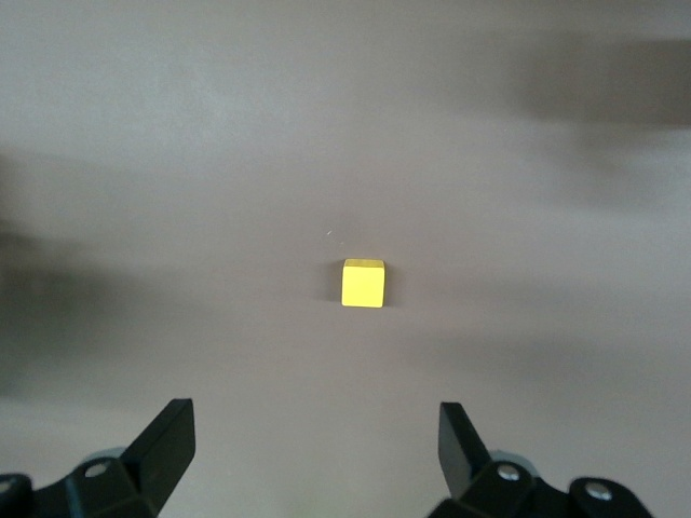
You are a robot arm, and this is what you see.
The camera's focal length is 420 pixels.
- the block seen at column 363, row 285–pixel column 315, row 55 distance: 278 mm
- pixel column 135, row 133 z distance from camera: 522 mm
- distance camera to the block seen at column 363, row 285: 495 mm
